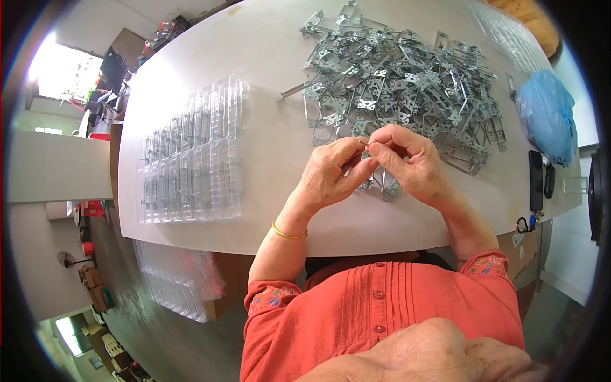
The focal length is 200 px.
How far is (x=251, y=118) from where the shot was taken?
0.420 m

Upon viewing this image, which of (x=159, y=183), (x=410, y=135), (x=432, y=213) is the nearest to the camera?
(x=410, y=135)

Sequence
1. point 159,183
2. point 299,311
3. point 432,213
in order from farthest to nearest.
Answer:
1. point 159,183
2. point 432,213
3. point 299,311

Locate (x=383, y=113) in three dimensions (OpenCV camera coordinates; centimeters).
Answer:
(14.7, -15.9, 33.0)

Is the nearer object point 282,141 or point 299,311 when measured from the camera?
point 299,311

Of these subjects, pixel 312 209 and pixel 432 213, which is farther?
pixel 432 213

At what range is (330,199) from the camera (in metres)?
0.276

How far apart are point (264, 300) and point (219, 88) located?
487 millimetres

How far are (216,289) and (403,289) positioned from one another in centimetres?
69.6

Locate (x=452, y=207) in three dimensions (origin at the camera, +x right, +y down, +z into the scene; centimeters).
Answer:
(20.4, 1.6, 21.6)

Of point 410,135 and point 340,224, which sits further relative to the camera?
point 340,224

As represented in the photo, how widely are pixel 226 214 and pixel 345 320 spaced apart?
0.320m

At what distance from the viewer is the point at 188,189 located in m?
0.420

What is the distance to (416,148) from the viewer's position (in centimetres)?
20.4

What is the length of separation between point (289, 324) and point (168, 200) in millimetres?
450

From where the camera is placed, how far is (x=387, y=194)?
338mm

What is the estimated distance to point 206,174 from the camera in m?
0.413

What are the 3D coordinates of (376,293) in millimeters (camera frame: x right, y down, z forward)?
(103, 143, 248)

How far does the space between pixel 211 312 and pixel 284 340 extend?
80.3 cm

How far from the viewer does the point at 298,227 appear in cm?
31.6

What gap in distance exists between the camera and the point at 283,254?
1.106ft

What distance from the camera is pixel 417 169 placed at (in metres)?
0.212

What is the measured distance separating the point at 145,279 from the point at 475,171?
1298 mm
